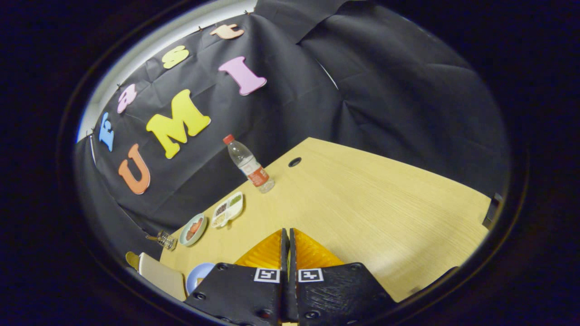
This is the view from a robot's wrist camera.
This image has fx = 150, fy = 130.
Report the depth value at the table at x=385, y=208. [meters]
0.200 meters
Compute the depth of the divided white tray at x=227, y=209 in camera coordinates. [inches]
18.7 inches
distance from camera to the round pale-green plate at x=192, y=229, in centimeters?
45.7 centimeters
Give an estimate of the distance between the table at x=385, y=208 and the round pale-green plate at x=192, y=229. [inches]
27.3 inches
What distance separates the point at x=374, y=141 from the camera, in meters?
0.783 meters
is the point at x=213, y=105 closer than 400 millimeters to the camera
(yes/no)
no
